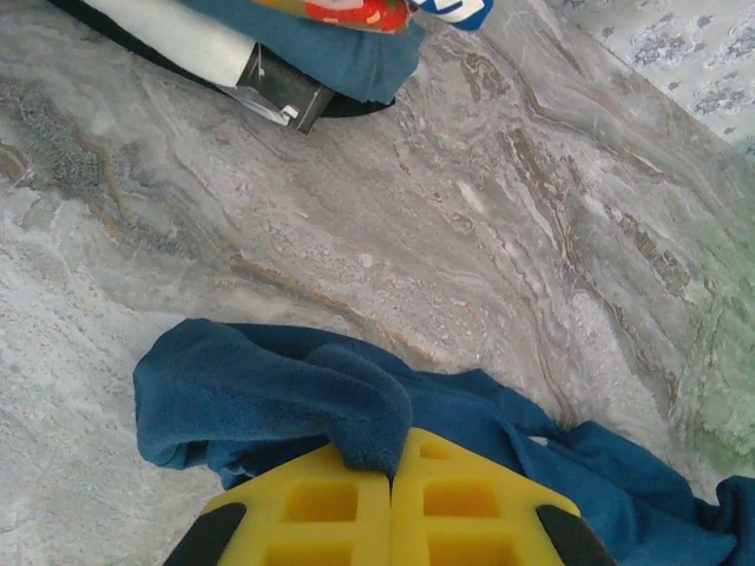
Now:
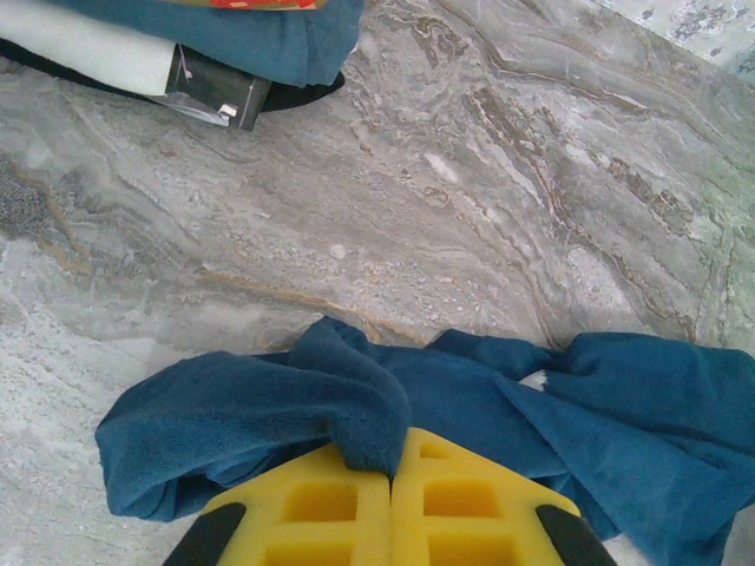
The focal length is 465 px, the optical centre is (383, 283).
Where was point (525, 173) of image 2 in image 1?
[545, 215]
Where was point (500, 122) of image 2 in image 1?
[529, 162]
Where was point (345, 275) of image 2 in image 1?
[369, 283]
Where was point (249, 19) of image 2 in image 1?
[331, 33]
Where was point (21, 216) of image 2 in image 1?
[78, 178]
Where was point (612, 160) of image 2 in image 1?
[624, 216]
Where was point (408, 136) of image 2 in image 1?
[444, 162]
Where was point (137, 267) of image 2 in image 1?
[178, 244]
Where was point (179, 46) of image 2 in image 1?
[259, 45]
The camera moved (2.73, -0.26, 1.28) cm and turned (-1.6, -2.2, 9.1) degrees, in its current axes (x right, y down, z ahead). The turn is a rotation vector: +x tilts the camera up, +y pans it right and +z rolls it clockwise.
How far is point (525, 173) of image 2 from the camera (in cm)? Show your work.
In image 1: (545, 215)
Lens distortion: small
Without the rotation = (545, 215) rotated by (1.6, 2.2, -9.1) degrees = (552, 174)
Parallax in x = 552 - 525 = 27 px
Pixels from centre = 552 - 383 = 169 px
Depth = (focal length * move right - pixels from centre * move ahead) / parallax = (465 * 2.73 - 169 * 1.28) / 27 = (1269.45 - 216.32) / 27 = 1053.13 / 27 = 39.0 cm
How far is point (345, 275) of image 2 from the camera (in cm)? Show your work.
In image 1: (369, 283)
Lens distortion: small
Without the rotation = (369, 283) rotated by (1.6, 2.2, -9.1) degrees = (386, 271)
Parallax in x = 386 - 345 = 41 px
Pixels from centre = 386 - 383 = 3 px
Depth = (focal length * move right - pixels from centre * move ahead) / parallax = (465 * 2.73 - 3 * 1.28) / 41 = (1269.45 - 3.84) / 41 = 1265.61 / 41 = 30.9 cm
